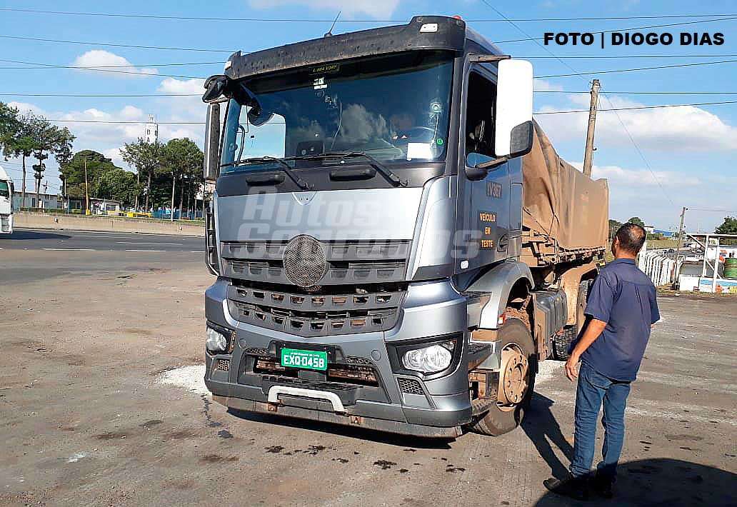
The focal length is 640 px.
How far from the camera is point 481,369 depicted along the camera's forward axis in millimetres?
4793

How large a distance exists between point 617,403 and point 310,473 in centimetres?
216

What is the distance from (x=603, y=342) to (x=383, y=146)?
2.01 m

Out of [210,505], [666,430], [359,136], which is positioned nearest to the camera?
[210,505]

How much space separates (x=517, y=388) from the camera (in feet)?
17.5

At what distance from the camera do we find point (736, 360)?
9.62 metres

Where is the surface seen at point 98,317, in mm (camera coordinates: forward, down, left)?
(11219, 1122, 4747)

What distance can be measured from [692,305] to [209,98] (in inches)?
625

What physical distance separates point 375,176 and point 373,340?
3.65 feet

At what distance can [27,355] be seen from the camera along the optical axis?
817 centimetres

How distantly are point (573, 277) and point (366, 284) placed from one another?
5.69m

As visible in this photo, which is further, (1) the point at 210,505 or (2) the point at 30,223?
(2) the point at 30,223

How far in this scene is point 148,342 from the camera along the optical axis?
934 centimetres

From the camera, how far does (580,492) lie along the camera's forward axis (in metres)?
4.27

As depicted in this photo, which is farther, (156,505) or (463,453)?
(463,453)

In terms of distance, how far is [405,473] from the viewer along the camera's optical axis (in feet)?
15.1

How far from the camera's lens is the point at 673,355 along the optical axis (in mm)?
9859

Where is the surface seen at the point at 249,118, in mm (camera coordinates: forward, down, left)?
(5305, -1118, 987)

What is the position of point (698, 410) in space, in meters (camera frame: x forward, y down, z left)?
(6.59, 1.62, -3.41)

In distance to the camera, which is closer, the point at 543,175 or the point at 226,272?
the point at 226,272

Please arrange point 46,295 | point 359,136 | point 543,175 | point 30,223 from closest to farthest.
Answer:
point 359,136
point 543,175
point 46,295
point 30,223

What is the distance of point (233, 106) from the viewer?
5449 millimetres

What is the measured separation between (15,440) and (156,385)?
1962mm
